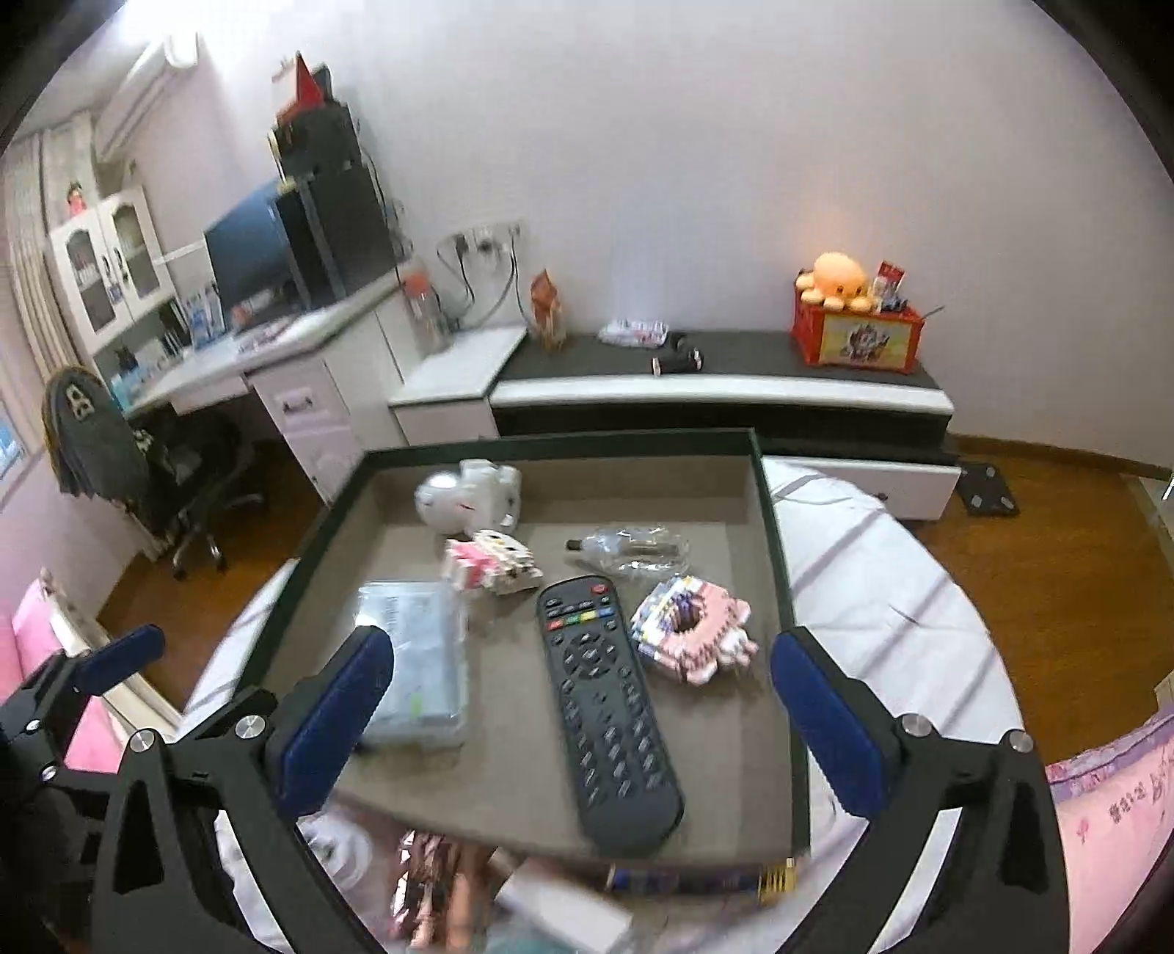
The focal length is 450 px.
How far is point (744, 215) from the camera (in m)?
0.958
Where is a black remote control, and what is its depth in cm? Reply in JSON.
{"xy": [629, 800], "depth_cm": 15.9}
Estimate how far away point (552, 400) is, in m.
1.055
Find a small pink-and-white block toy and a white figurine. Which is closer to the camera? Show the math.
Small pink-and-white block toy: pixel (495, 564), depth ≈ 24.5 cm
White figurine: pixel (478, 498), depth ≈ 27.3 cm
Depths: 24.5 < 27.3
Answer: small pink-and-white block toy
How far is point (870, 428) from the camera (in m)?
0.914
